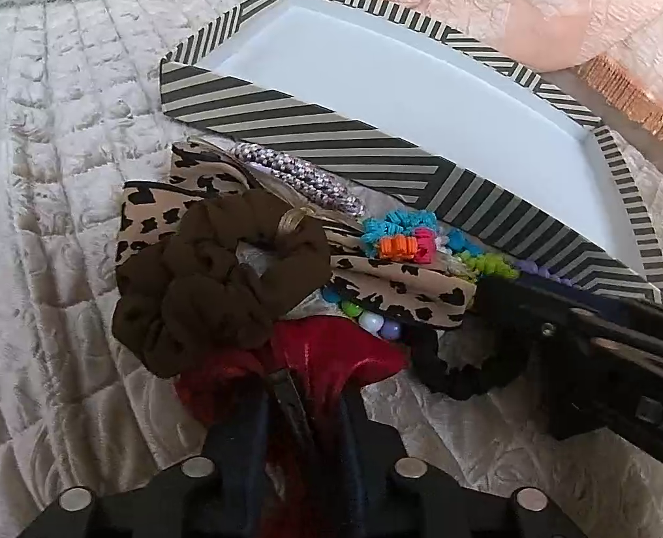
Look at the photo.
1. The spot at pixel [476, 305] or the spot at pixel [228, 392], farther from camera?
The spot at pixel [476, 305]
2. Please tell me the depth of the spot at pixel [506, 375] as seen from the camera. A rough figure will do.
~15 cm
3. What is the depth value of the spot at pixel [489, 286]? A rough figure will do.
~14 cm
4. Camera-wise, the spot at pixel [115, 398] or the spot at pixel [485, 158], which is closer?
The spot at pixel [115, 398]
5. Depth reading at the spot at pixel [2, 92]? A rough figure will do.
~18 cm
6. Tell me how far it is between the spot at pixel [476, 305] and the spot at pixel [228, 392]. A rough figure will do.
~9 cm
